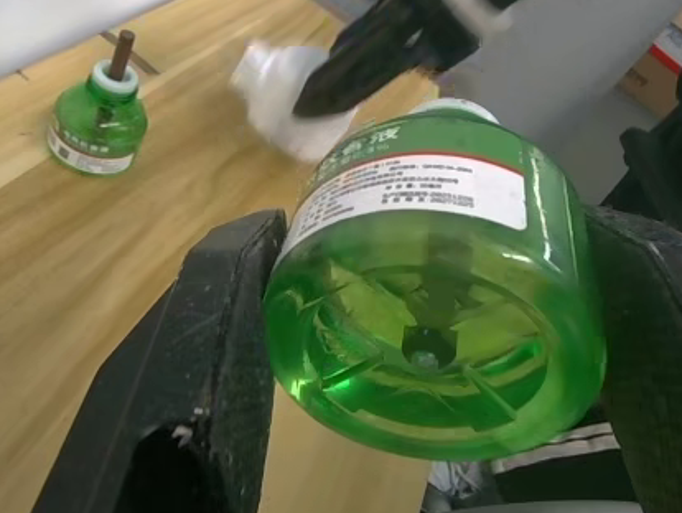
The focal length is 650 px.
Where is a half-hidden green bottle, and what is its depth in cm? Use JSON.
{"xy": [432, 301], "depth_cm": 8.0}
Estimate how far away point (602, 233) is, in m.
0.09
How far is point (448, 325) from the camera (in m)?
0.08
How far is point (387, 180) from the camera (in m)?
0.08
